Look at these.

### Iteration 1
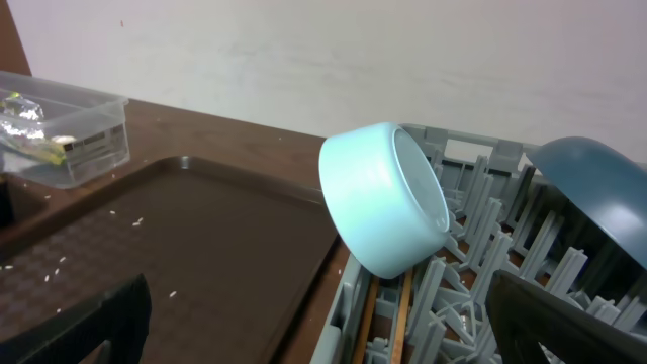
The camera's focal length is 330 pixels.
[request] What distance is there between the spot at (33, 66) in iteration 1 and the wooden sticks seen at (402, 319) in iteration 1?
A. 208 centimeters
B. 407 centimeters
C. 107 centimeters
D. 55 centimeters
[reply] C
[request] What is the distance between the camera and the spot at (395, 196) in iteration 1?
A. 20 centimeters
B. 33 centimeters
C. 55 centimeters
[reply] A

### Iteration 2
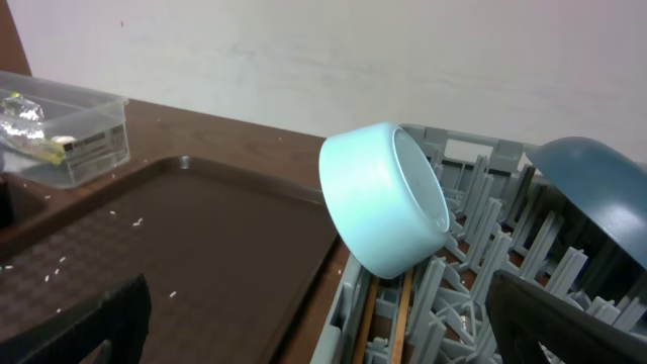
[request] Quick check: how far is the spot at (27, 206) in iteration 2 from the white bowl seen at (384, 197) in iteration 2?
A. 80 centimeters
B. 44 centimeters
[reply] B
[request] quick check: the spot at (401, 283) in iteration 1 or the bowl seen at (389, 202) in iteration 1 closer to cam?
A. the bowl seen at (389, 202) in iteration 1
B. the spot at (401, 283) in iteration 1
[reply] A
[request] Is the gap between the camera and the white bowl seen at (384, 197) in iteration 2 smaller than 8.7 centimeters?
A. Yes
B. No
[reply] B
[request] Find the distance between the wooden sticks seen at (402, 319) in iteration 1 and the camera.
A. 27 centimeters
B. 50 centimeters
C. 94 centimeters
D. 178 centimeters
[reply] A
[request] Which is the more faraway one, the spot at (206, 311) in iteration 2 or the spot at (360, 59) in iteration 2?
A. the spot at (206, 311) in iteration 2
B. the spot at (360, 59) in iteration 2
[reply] B
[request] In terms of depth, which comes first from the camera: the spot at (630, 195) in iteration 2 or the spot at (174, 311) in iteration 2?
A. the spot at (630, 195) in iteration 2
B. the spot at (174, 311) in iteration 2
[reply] A
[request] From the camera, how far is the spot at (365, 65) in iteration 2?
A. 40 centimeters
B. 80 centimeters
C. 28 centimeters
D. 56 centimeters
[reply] D
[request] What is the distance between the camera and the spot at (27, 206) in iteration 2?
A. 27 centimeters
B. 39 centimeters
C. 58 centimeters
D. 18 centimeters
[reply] B
